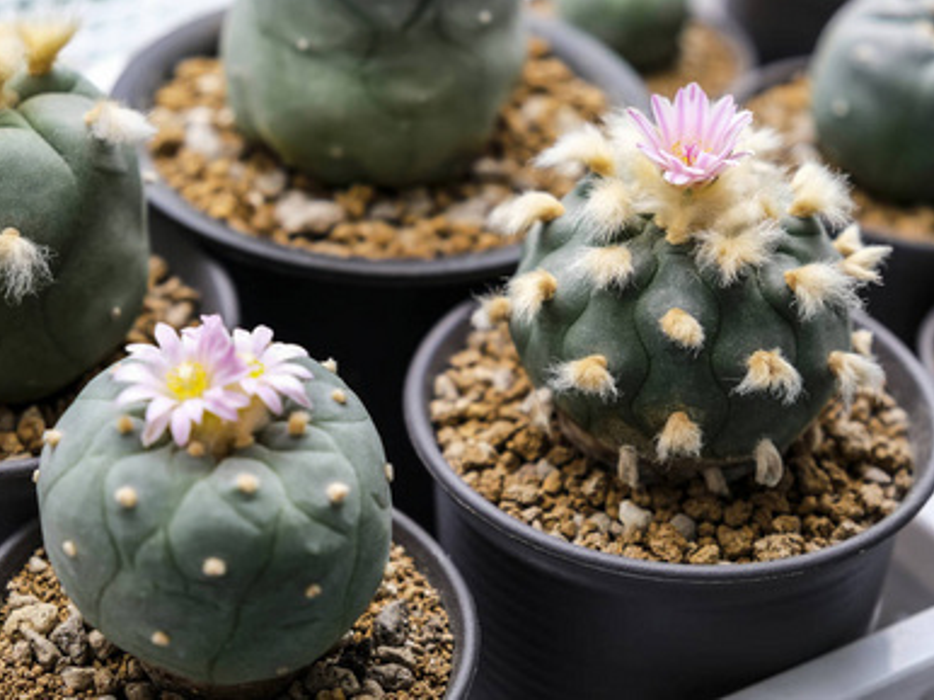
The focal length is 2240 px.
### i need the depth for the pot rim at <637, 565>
about 14.1 inches

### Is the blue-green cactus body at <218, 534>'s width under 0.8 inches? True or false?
false

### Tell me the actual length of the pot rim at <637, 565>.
about 3.4 inches

